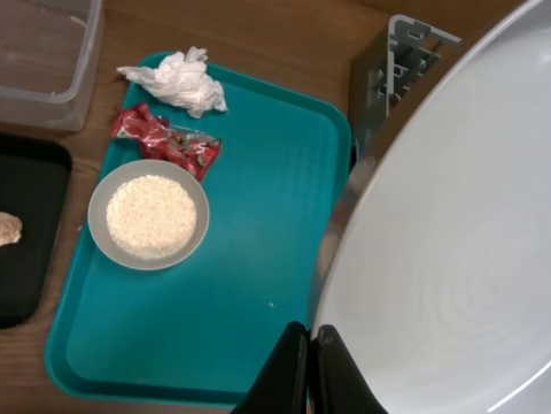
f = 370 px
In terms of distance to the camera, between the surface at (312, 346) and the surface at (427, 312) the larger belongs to the surface at (427, 312).
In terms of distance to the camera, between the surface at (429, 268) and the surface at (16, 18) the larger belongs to the surface at (16, 18).
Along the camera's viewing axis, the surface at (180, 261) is 45 centimeters out.
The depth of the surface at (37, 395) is 39 centimeters.
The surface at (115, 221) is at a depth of 43 centimeters.
